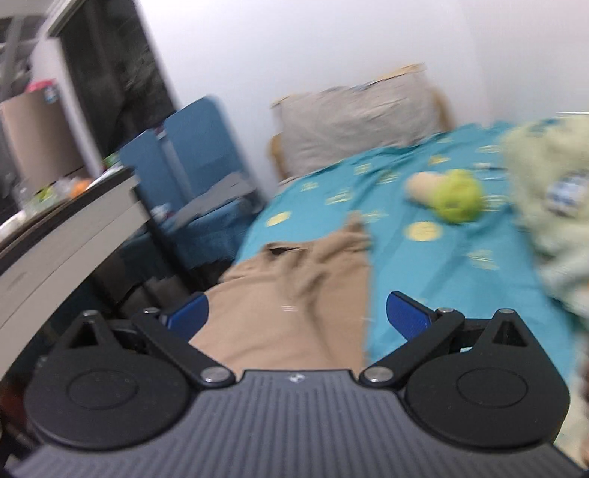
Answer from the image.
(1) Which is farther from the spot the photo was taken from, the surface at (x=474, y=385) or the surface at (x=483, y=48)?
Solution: The surface at (x=483, y=48).
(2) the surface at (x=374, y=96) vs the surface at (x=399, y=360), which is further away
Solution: The surface at (x=374, y=96).
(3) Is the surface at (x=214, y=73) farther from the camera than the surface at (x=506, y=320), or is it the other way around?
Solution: The surface at (x=214, y=73).
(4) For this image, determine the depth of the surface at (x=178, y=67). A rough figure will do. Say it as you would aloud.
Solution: One thousand two hundred thirty-four millimetres.
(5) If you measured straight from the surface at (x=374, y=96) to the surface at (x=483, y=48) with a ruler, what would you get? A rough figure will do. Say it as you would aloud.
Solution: Five hundred ninety-seven millimetres.
